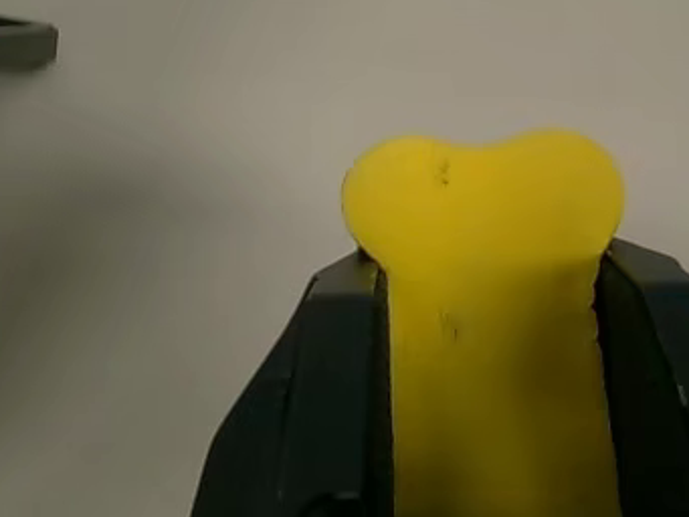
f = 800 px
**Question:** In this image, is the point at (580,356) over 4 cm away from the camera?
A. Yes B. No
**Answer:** A

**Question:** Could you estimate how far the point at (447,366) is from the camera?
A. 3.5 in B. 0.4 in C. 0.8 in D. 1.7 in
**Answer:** A

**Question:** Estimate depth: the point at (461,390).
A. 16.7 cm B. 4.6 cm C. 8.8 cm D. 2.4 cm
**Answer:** C

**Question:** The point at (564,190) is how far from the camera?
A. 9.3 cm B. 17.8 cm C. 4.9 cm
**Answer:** A

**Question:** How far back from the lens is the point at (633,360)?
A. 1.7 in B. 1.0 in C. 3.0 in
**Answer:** C

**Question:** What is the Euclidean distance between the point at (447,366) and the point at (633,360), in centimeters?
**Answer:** 2.0 cm

